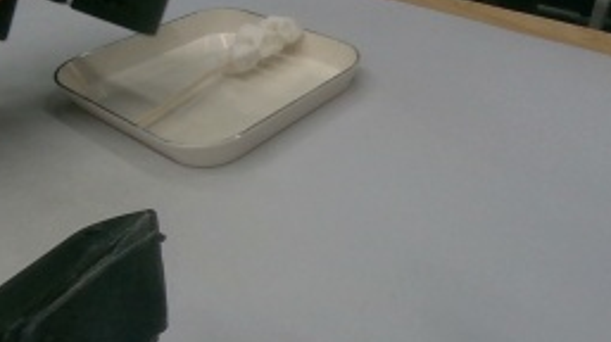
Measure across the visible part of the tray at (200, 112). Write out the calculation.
True size ≈ 15.5 cm
Opposite edges: (112, 123), (337, 40)
Size in pixels = sqrt((337 - 112)^2 + (123 - 40)^2) = 240 px
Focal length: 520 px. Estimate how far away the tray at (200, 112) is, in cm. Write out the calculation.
Distance = focal length * true size / size in pixels = 520 * 15.5 / 240 = 33.6 cm
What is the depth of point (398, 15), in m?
0.441
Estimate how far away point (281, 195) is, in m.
0.256
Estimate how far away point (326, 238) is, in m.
0.234
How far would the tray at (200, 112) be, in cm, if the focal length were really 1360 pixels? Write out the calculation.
Distance = focal length * true size / size in pixels = 1360 * 15.5 / 240 = 87.8 cm
